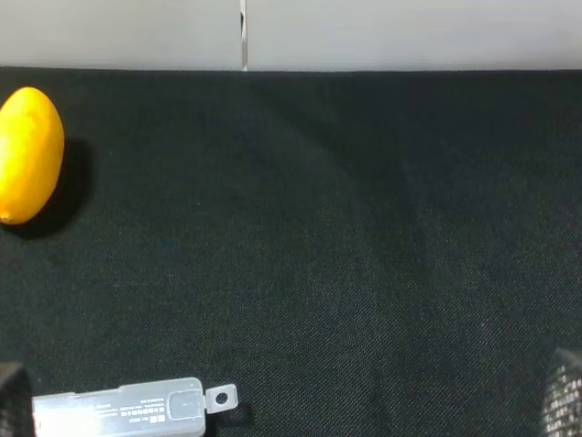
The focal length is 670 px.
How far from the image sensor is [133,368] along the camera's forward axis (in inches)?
16.73

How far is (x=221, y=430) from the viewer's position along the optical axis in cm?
39.8

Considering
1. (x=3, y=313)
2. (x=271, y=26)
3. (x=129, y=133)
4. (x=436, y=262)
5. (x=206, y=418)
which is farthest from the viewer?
(x=271, y=26)

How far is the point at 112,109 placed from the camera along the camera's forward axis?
0.610 metres

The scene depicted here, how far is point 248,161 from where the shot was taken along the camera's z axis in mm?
569

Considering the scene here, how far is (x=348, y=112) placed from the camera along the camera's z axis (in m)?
0.621

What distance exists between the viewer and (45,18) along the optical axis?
2.067 feet

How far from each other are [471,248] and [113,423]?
28.6 cm

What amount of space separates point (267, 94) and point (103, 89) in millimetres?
154

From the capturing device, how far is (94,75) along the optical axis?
64.6 centimetres

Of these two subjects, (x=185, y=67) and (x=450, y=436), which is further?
(x=185, y=67)

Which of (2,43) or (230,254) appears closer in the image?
(230,254)

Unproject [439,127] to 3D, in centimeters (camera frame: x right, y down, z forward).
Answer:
(13.3, -8.2, 61.1)

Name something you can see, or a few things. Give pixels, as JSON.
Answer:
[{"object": "clear case", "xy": [119, 418]}]

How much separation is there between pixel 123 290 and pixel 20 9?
1.042ft

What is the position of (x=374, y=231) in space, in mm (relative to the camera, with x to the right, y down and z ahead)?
(64, 10, 518)

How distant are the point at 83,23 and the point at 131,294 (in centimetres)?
30.3

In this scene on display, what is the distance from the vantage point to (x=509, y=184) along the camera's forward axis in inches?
22.10
